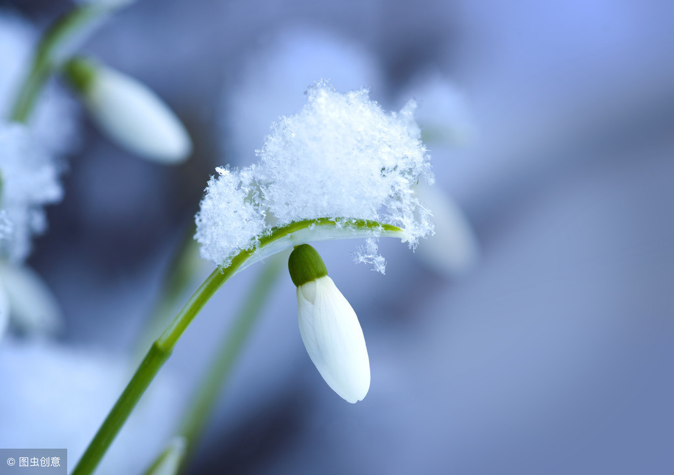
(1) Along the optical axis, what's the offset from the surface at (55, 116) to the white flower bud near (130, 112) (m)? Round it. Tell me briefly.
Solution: I'd say -0.03 meters.
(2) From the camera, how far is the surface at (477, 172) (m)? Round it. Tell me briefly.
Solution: The depth is 0.19 meters.
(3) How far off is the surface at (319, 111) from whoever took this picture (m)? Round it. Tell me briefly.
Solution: About 0.08 meters from the camera.
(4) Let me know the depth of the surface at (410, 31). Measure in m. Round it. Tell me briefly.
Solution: Maybe 0.18 meters.
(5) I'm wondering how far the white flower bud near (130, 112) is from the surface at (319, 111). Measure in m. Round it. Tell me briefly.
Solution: ~0.06 meters
